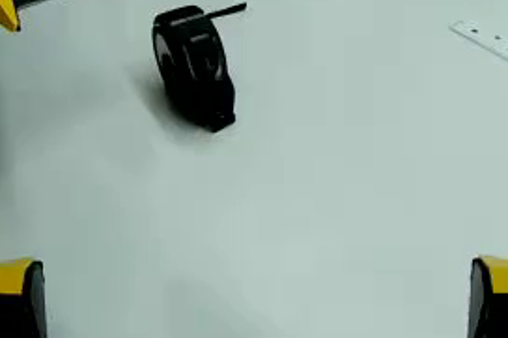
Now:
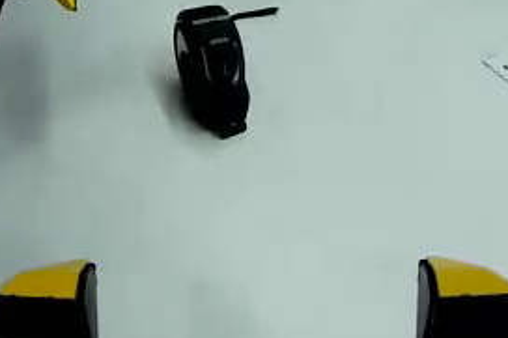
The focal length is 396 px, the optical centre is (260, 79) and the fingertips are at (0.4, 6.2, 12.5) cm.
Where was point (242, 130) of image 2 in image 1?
[231, 121]
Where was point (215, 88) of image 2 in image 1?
[200, 84]
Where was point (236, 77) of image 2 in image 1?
[219, 71]
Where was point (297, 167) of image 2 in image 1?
[289, 151]
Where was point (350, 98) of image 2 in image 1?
[330, 80]
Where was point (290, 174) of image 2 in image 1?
[283, 158]
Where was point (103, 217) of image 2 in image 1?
[95, 227]
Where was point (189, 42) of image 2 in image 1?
[170, 42]
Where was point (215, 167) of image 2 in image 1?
[207, 163]
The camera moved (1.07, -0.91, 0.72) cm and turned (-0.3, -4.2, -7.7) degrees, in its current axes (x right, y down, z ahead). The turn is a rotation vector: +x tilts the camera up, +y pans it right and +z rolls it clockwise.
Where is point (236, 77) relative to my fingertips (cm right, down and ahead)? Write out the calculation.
Same point in image 1: (219, 71)
Lens distortion: small
Corrected for the turn = (219, 71) rotated by (0.3, 4.2, 7.7) degrees = (250, 66)
Shift in x = 250 - 236 = 14 px
Pixels from centre = 250 - 260 = -10 px
Depth = (focal length * move right - pixels from centre * move ahead) / shift = (396 * 1.07 - (-10) * 0.72) / 14 = (423.72 - (-7.2)) / 14 = 430.92 / 14 = 30.8 cm
Right of the camera = (x - centre x) * depth / focal length = (236 - 260) * 30.8 / 396 = -1.9 cm
Down from the camera = (y - centre y) * depth / focal length = (77 - 79) * 30.8 / 396 = -0.2 cm
From the fingertips = (right, down, depth) - fingertips = (-1.9, -0.2, 30.8) - (0.4, 6.2, 12.5) = (-2.3, -6.4, 18.3) cm
Between the fingers? no
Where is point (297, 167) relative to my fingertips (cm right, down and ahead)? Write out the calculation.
Same point in image 1: (289, 151)
Lens distortion: too large to triangulate
Estimated depth: about 30.0 cm
Right of the camera = (x - centre x) * depth / focal length = (297 - 260) * 30.0 / 396 = 2.8 cm
Down from the camera = (y - centre y) * depth / focal length = (167 - 79) * 30.0 / 396 = 6.7 cm
From the fingertips = (right, down, depth) - fingertips = (2.8, 6.7, 30.0) - (0.4, 6.2, 12.5) = (2.4, 0.5, 17.5) cm
Between the fingers? no
